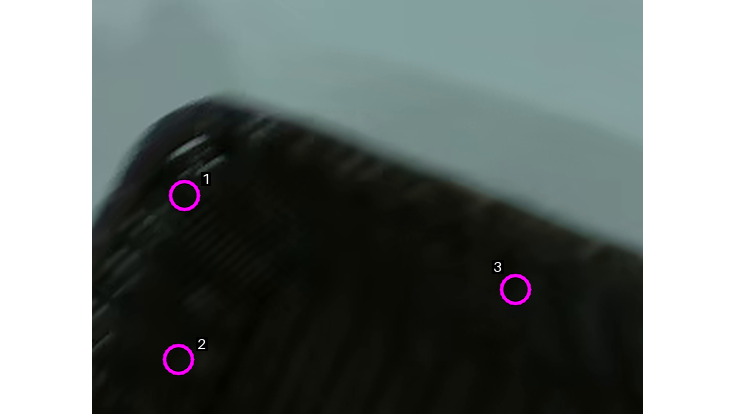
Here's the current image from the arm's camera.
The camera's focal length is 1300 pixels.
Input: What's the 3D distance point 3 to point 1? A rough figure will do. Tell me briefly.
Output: I get 15 cm.
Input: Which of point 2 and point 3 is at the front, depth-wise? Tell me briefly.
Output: Going with point 3.
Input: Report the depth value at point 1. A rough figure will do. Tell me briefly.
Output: Somewhere near 56 cm.
